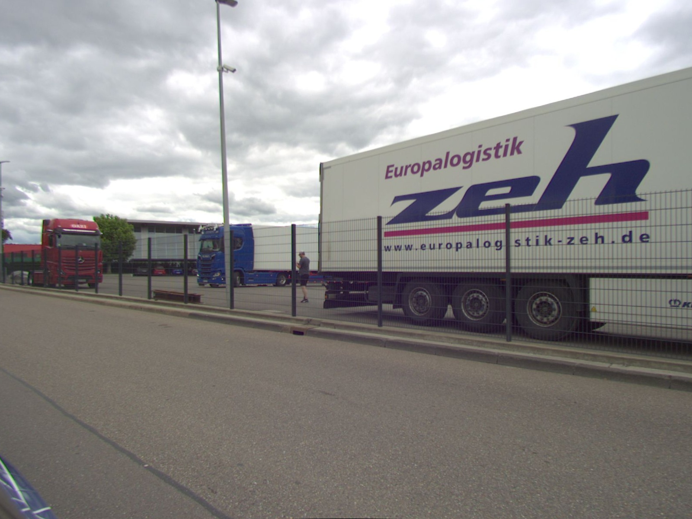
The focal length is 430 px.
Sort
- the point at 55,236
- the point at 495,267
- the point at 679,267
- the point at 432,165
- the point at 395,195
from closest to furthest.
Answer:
the point at 679,267, the point at 495,267, the point at 432,165, the point at 395,195, the point at 55,236

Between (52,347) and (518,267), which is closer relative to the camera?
(518,267)

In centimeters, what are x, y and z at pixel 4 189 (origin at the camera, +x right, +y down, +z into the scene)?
(-2623, -522, 3329)

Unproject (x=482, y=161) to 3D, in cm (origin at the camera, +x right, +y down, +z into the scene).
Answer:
(262, -181, 820)

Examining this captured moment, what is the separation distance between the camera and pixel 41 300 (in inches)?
753

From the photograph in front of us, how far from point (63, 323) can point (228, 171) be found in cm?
595

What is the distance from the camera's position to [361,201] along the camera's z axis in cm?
1042

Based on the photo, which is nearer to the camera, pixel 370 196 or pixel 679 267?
pixel 679 267

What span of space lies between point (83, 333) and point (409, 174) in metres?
8.07

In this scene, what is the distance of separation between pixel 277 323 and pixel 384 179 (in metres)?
4.04

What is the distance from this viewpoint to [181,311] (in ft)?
41.6

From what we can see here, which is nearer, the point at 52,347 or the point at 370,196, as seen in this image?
the point at 52,347

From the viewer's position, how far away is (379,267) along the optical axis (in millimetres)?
10009

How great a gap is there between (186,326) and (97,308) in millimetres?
7027

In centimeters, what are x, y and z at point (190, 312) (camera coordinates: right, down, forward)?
(-448, 147, 1254)

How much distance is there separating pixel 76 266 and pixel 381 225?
16.5 metres

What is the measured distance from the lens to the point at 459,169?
8.55 meters

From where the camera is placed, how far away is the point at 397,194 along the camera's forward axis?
9626mm

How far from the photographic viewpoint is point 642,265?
637 centimetres

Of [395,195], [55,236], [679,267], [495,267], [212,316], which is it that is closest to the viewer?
[679,267]

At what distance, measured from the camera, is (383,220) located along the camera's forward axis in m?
9.91

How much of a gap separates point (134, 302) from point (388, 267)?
10237mm

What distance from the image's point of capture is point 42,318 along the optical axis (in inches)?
496
